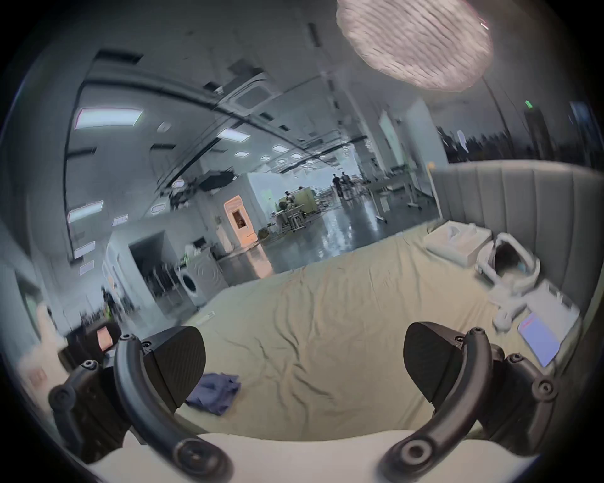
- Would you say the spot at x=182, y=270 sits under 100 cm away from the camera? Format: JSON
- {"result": false}
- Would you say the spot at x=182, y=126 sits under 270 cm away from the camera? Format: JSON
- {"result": false}
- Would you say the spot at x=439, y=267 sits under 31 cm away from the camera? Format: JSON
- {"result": false}
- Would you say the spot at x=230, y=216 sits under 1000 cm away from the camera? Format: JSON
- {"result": true}
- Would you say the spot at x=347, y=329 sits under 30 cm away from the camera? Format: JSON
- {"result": false}
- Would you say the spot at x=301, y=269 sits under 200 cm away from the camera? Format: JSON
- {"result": true}
